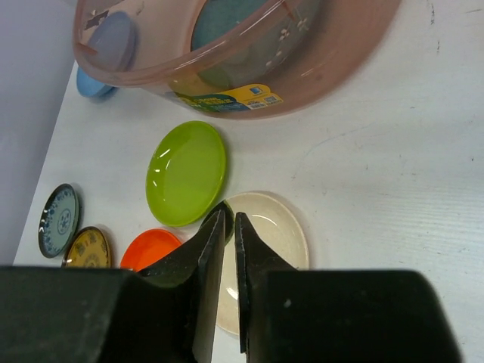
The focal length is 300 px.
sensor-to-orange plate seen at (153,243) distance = 42.1 centimeters
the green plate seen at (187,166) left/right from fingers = Left: 7.3 centimeters
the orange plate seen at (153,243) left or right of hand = Left
